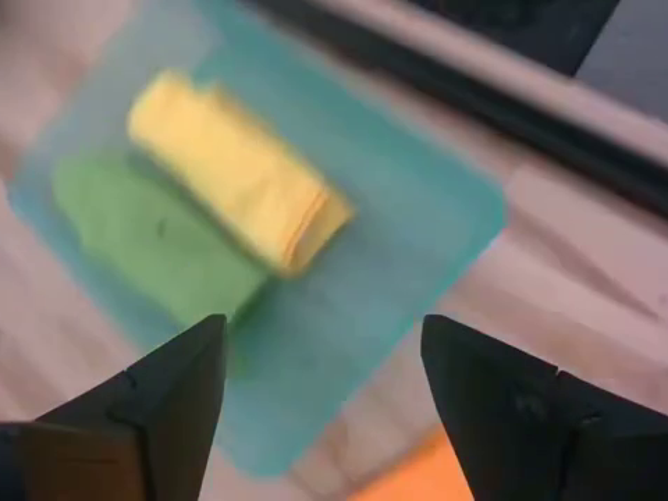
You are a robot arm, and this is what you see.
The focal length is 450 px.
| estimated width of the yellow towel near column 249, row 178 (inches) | 2 |
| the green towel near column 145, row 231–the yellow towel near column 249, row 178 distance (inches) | 3 |
